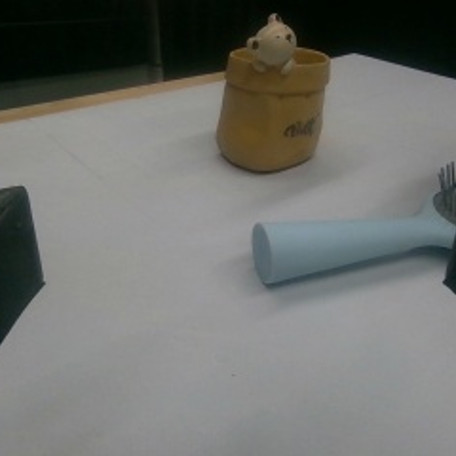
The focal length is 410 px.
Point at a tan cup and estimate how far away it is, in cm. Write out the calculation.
Position in the image: (270, 118)
Opposite edges: (263, 172), (277, 70)
Size in pixels = sqrt((277 - 263)^2 + (172 - 70)^2) = 103 px
Physical size: about 7.1 cm
Distance from the camera = focal length * physical size / size in pixels = 410 * 7.1 / 103 = 28.3 cm
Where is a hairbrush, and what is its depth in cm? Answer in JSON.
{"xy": [301, 249], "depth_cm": 19.8}
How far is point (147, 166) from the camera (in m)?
0.318
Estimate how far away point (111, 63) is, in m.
1.729
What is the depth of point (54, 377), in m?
0.161
